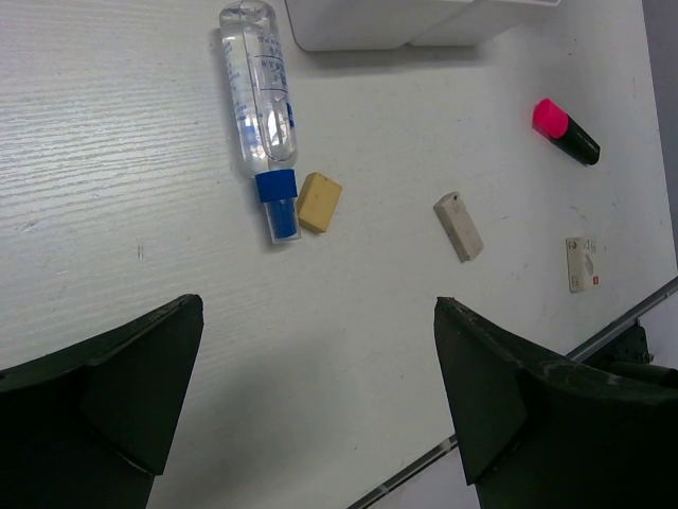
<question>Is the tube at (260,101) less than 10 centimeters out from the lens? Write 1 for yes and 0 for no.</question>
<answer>0</answer>
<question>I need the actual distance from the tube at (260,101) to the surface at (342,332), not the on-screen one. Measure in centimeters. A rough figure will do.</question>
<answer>15 centimeters</answer>
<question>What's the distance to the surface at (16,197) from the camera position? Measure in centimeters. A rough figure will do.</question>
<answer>19 centimeters</answer>
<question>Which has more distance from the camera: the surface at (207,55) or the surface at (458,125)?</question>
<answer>the surface at (458,125)</answer>
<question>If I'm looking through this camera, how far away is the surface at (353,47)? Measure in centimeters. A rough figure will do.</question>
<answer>28 centimeters</answer>
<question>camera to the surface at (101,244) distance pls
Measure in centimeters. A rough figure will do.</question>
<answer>21 centimeters</answer>
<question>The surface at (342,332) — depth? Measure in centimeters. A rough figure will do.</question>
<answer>28 centimeters</answer>
